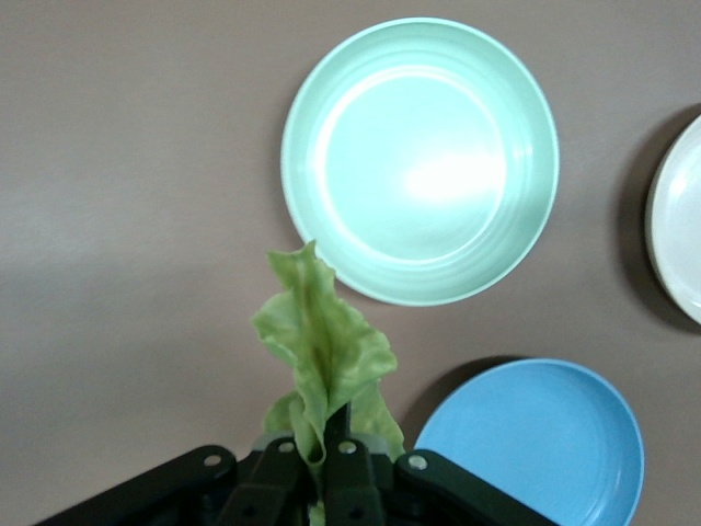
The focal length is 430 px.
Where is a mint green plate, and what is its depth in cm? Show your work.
Location: (420, 137)
Endpoints: (282, 162), (558, 162)
Apparent size = 558 − 282 = 276 px
Physical size ≈ 20.0 cm
Depth = focal length × physical size / apparent size = 430 × 20.0 / 276 = 31.2 cm
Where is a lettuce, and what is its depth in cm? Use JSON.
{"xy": [340, 356], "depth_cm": 13.7}
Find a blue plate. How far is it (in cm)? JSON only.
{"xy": [541, 427], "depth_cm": 35.1}
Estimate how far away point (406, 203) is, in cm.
31.8
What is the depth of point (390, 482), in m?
0.109
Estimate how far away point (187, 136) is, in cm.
30.2
